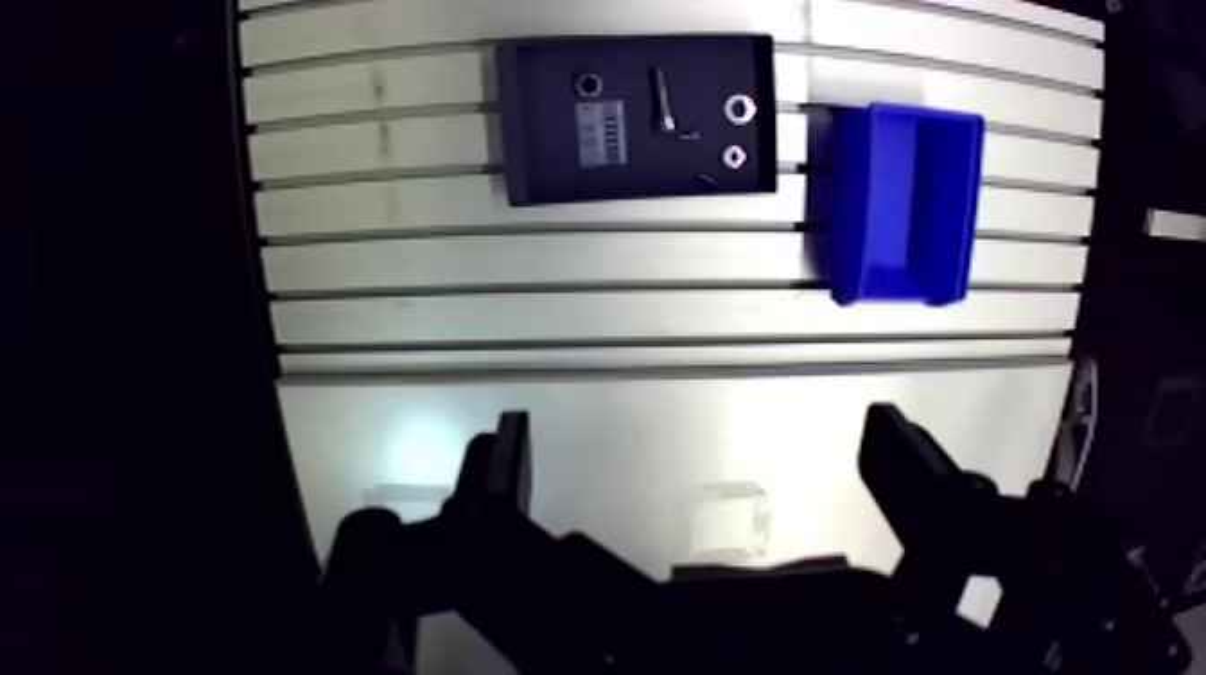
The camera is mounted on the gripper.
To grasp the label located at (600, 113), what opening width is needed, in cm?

The label located at (600, 113): about 3.6 cm.

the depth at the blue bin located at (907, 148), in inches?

About 20.7 in from the camera.

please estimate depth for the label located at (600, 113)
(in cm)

Roughly 51.4 cm.

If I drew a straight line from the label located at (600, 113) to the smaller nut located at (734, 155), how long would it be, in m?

Roughly 0.111 m in a straight line.

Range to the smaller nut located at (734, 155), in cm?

Close to 52.3 cm.

